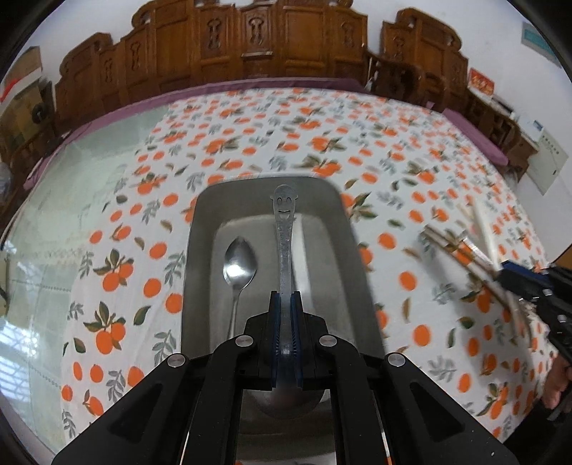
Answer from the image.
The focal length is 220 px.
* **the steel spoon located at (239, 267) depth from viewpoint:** 18.5 centimetres
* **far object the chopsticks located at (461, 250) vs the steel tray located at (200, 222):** The chopsticks
